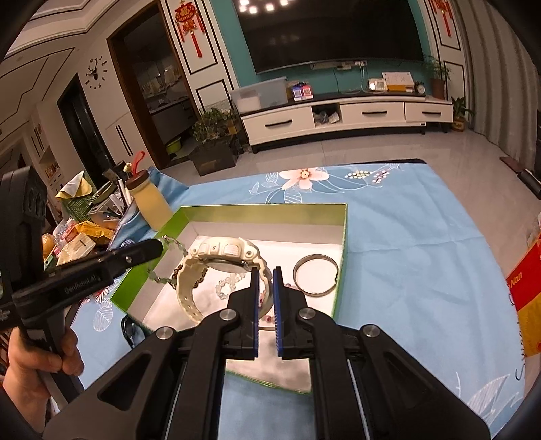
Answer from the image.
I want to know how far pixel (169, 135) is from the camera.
~2864mm.
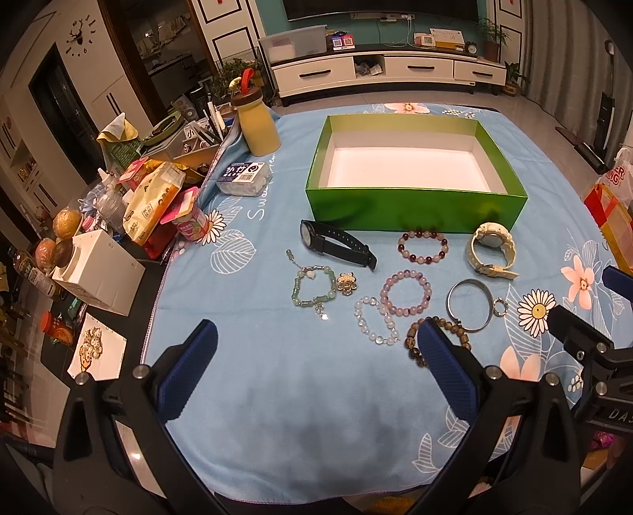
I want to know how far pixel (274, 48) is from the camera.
~1288mm.
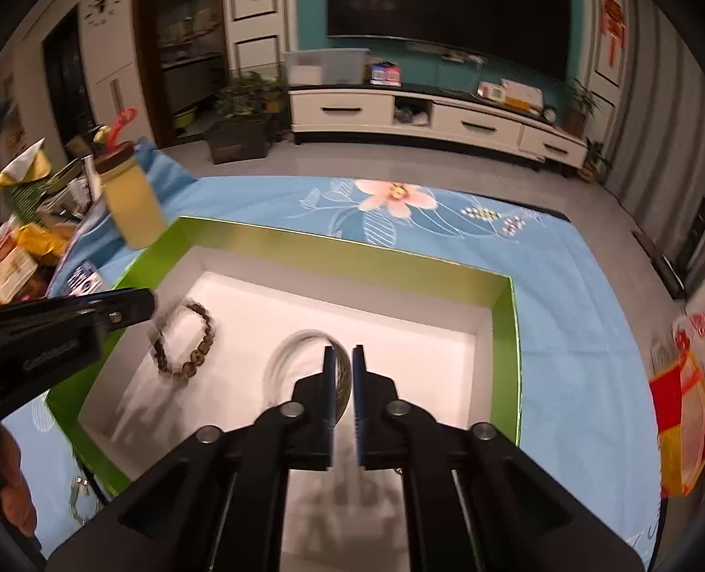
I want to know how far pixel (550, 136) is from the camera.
~1295mm.
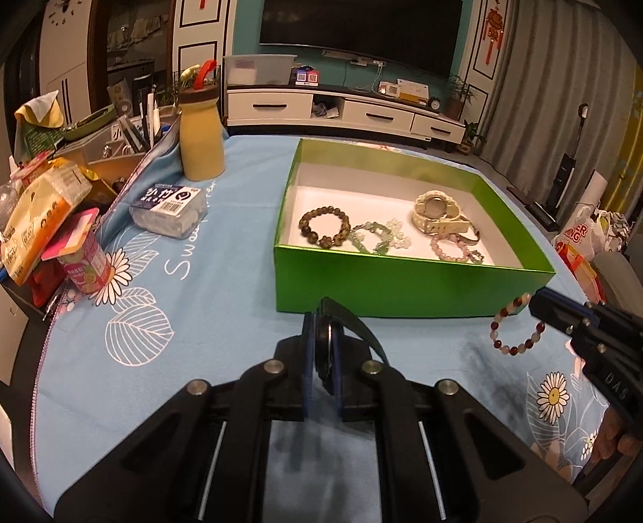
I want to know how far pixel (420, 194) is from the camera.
~341mm.
